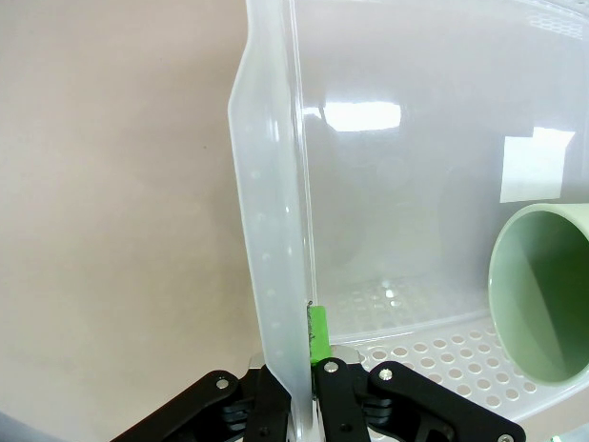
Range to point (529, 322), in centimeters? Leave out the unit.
17.8
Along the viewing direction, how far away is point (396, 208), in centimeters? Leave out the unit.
18.4
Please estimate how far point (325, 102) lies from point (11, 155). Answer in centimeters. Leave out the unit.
20.7
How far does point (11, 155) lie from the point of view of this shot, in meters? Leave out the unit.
0.174
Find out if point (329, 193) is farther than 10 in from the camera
No
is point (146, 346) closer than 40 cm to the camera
Yes
